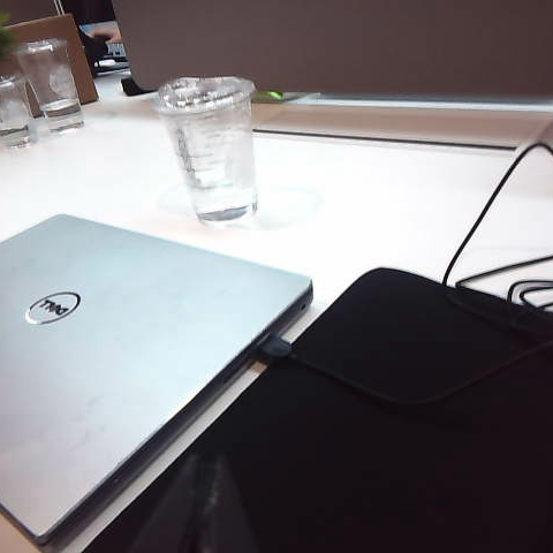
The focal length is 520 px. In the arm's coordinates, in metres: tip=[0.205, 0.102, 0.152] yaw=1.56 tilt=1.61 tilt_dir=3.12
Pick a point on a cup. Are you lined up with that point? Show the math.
Cup: at (206, 112)
Going straight down, the gripper lands: below the picture
Offset right in the picture ≈ -0.043 m
Offset up in the picture ≈ 0.390 m
Picture right, in the arm's axes = (cos(yaw), sin(yaw)) = (cos(1.56), sin(1.56)) = (0.011, 1.000)
Picture up, in the arm's axes = (-sin(yaw), cos(yaw)) = (-1.000, 0.011)
Move = offset right × picture right + offset up × picture up = -0.043 × (0.011, 1.000) + 0.390 × (-1.000, 0.011) = (-0.390, -0.039) m
New position = tip + move = (0.205, 0.102) + (-0.390, -0.039) = (-0.185, 0.063) m
Distance to move = √((-0.390)² + (-0.039)²) = 0.392 m
Lined up (within 0.02 m)? 0.392 ≥ 0.02, so no
